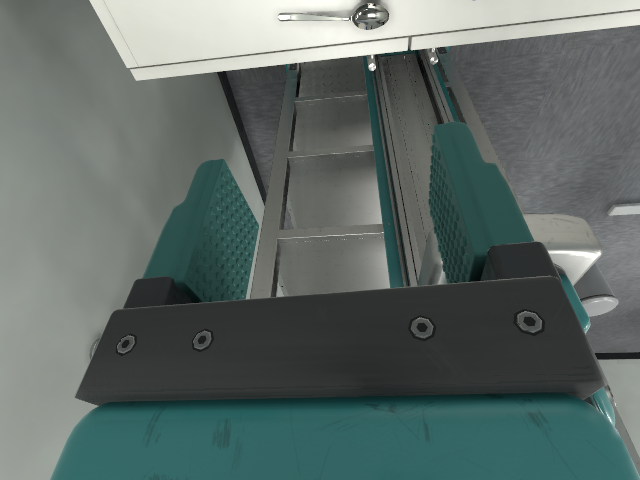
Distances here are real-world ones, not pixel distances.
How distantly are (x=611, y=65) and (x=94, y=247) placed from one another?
1.80m

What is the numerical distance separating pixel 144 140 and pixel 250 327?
873 mm

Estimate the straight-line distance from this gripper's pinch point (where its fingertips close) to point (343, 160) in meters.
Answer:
0.75

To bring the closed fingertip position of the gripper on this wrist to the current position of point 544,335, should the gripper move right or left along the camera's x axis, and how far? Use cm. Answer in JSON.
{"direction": "right", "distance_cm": 3.2}

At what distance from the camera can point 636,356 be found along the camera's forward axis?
11.750ft

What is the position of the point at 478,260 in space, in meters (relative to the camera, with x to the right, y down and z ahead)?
(0.036, 0.005, 0.078)

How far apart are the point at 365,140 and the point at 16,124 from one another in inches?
34.34

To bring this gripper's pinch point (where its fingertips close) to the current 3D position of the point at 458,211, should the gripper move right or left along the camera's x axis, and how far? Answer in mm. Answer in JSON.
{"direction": "right", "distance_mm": 31}

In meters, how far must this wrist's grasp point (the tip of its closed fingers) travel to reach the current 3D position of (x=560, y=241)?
0.31

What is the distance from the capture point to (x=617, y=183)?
1.75 metres

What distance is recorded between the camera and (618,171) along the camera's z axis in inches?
66.56

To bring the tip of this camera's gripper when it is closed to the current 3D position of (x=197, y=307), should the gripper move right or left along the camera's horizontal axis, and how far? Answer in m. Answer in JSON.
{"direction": "left", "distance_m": 0.032}

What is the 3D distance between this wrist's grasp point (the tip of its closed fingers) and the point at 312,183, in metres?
0.80

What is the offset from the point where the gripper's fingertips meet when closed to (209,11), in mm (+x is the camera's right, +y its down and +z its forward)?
(-145, -267, 299)

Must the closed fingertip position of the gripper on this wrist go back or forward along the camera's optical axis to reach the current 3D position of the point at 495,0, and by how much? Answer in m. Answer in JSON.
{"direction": "forward", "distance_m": 0.283}

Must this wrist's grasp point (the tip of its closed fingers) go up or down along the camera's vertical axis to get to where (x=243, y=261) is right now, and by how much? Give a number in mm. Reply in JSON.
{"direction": "down", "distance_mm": 30}

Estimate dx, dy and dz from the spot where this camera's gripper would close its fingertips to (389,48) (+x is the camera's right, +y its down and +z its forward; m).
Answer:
(0.090, -0.238, 0.331)

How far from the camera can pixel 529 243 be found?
7.3 cm

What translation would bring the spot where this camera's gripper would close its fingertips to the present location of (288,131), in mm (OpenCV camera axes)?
(-91, -274, 793)

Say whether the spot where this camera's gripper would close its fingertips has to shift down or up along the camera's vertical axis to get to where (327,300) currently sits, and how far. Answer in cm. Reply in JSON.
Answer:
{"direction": "down", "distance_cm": 3.4}
